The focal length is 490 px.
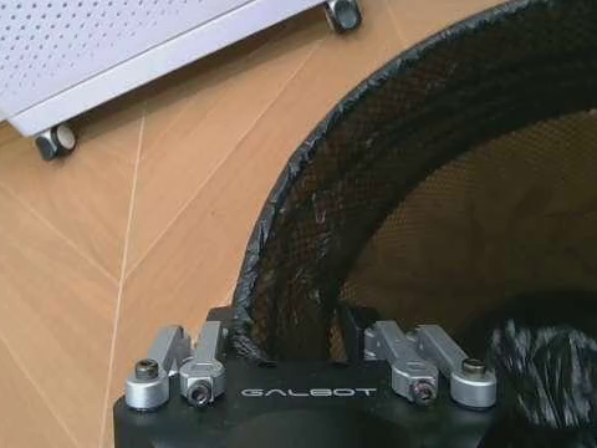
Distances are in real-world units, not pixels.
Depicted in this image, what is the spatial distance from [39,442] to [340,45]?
595 millimetres

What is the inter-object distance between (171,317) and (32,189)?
15.96 inches

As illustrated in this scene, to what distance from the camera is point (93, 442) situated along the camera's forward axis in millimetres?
472

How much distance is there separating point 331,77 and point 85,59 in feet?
1.121

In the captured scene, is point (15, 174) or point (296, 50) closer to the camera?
point (296, 50)

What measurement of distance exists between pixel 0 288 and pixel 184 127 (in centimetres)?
34.0

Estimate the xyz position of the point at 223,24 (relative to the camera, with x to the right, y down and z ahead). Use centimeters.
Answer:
(-10.0, -26.7, 63.9)

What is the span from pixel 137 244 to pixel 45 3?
0.326 meters

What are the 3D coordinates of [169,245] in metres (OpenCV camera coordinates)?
(-0.153, 0.026, 0.575)

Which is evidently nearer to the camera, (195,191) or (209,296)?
(209,296)

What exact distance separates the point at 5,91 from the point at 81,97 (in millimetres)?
106

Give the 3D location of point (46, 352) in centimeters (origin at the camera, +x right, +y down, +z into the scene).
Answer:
(-29.4, 15.1, 55.8)

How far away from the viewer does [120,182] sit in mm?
679

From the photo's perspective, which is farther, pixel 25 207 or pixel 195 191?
pixel 25 207

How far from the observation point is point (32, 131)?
74.2 cm

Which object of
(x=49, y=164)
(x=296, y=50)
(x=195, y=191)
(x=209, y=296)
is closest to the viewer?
(x=209, y=296)

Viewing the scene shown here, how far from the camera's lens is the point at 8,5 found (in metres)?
0.579

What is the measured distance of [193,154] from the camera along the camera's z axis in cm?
65.0

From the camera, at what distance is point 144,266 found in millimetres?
572

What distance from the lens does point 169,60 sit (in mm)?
675

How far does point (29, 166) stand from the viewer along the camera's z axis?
800 millimetres

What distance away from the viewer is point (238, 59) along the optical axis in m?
0.734

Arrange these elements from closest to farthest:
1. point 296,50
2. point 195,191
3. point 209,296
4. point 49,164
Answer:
point 209,296 < point 195,191 < point 296,50 < point 49,164
